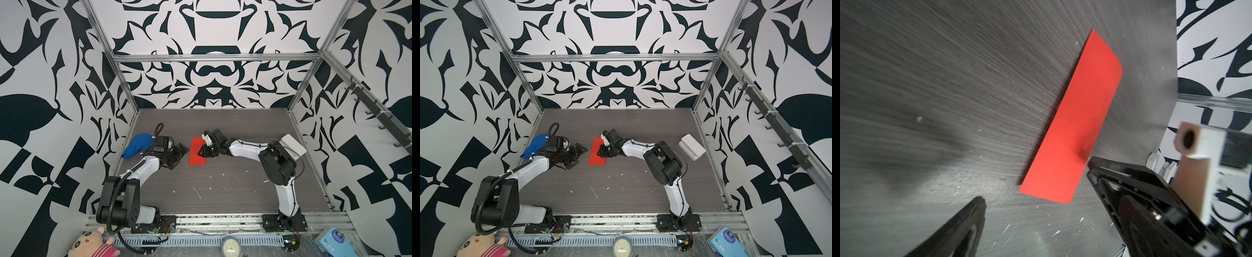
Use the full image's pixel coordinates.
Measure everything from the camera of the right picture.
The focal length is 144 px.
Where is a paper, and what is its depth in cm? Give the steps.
Pixel: (1076, 120)
Endpoints: (1043, 198), (1111, 50)
Size in pixels = sqrt((1111 - 1043)^2 + (198 - 50)^2) = 163 px
Physical size: about 21.8 cm
Depth = focal length * physical size / size in pixels = 144 * 21.8 / 163 = 19.3 cm
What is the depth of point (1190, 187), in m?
0.14
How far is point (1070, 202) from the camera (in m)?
0.24
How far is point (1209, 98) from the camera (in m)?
0.63
